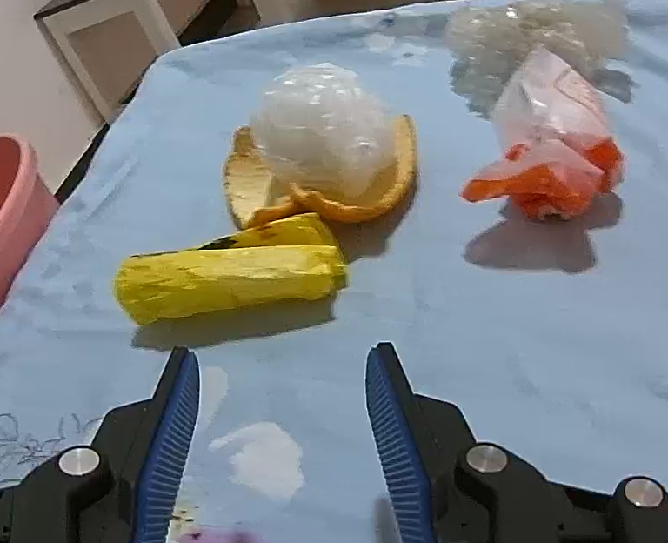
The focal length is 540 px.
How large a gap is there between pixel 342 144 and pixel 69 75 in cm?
115.4

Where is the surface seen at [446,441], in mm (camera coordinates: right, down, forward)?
(20, 30, 90)

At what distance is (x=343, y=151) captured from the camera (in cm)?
21.1

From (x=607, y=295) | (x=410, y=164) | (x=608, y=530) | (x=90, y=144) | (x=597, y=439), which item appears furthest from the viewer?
(x=90, y=144)

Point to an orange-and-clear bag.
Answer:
(551, 149)

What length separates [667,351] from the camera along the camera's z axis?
0.504 ft

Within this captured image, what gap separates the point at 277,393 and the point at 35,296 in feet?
0.530

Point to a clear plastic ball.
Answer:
[324,132]

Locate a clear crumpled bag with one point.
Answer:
(532, 30)

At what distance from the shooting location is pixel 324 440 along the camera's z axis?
0.175 meters

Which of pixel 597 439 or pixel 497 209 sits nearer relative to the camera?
pixel 597 439

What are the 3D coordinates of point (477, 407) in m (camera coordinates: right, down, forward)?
(0.047, 0.045, 0.166)

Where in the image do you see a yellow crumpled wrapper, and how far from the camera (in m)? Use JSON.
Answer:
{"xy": [232, 281], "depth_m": 0.203}

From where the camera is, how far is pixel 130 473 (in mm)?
79

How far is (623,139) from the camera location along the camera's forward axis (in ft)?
0.708

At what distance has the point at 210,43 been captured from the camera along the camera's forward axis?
37.0cm

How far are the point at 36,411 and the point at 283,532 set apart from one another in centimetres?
13.8

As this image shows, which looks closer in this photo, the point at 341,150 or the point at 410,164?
the point at 341,150

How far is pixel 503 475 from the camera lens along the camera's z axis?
77 mm

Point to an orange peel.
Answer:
[254,184]

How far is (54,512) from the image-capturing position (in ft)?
0.210

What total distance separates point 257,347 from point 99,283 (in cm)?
10.6
